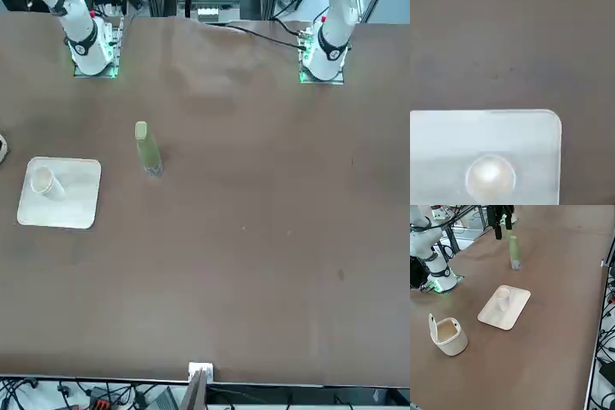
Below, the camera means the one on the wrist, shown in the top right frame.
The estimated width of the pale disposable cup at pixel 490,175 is 3.7 inches.
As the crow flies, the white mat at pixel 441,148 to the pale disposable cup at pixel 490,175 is 4.2 inches.
